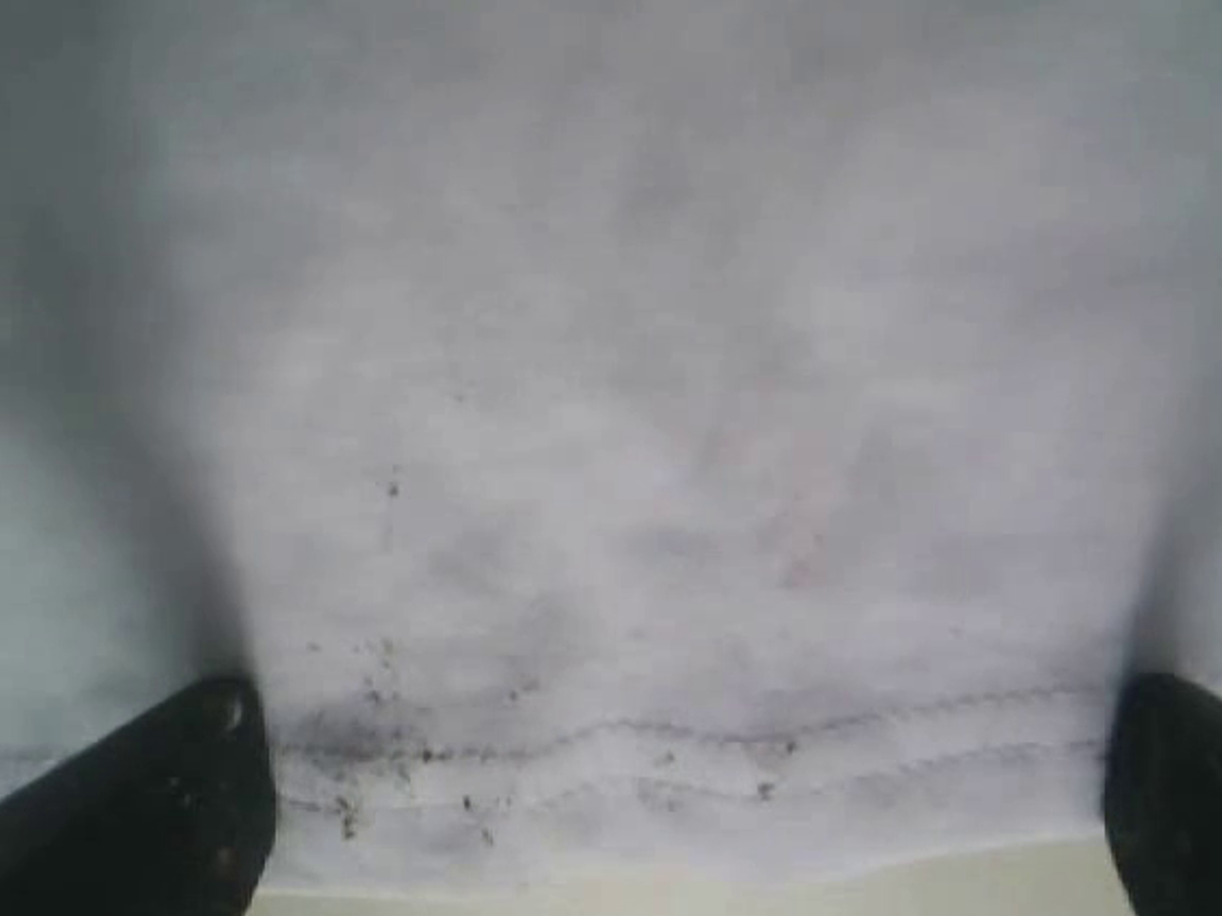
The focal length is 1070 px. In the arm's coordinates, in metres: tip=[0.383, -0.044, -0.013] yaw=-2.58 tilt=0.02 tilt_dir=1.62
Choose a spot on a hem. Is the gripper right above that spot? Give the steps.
Hem: at (689, 762)
Going straight down, the gripper lands at: (699, 761)
Error right in the image: about -0.001 m
Error up in the image: about 0.000 m
Image right, in the arm's axes = (cos(yaw), sin(yaw)) = (cos(-2.58), sin(-2.58)) = (-0.846, -0.533)
Image up, in the arm's axes = (-sin(yaw), cos(yaw)) = (0.533, -0.846)
Move = error right * image right + error up * image up = -0.001 * (-0.846, -0.533) + 0.000 * (0.533, -0.846) = (0.001, 0.001) m
Goal = tip + move = (0.383, -0.044) + (0.001, 0.001) = (0.384, -0.043) m
Length of the move = sqrt(0.001^2 + 0.001^2) = 0.001 m
Lined up (within 0.02 m)? 0.001 < 0.02, so yes
